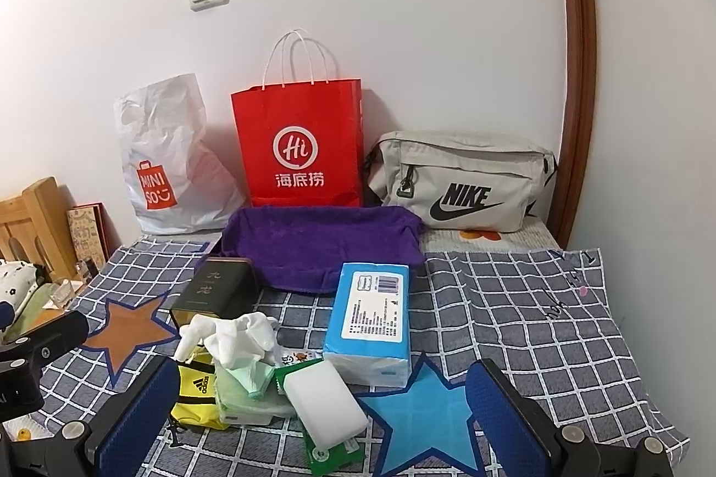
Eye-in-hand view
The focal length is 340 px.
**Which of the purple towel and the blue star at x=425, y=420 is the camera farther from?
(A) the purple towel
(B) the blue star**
(A) the purple towel

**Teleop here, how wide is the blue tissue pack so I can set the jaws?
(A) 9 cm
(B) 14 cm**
(A) 9 cm

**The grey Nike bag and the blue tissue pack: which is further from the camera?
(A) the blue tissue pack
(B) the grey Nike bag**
(B) the grey Nike bag

